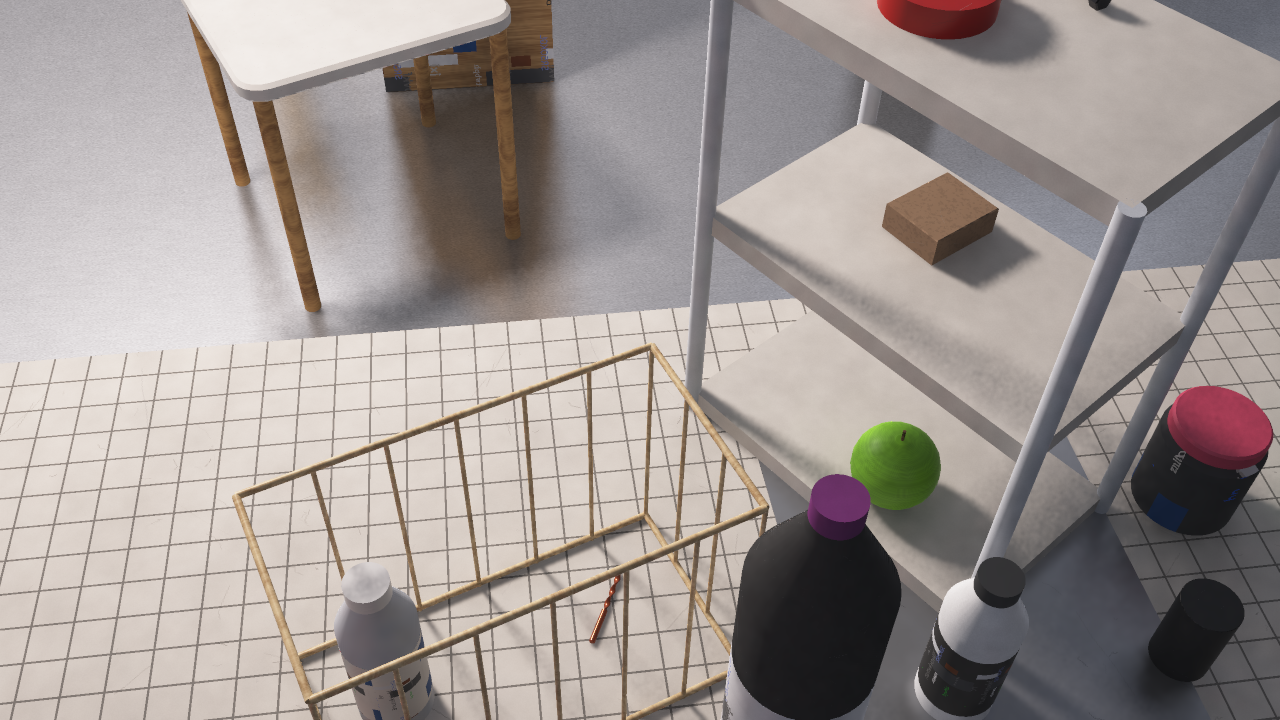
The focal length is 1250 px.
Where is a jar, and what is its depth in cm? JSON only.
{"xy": [1202, 460], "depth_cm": 93.3}
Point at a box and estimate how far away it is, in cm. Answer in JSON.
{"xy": [939, 218], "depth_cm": 88.4}
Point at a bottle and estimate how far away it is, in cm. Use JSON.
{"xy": [380, 639], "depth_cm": 78.7}
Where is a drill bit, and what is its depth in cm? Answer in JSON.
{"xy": [604, 611], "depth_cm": 93.3}
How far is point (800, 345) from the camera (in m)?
1.103
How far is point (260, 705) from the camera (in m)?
0.882
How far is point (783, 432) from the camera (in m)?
1.035
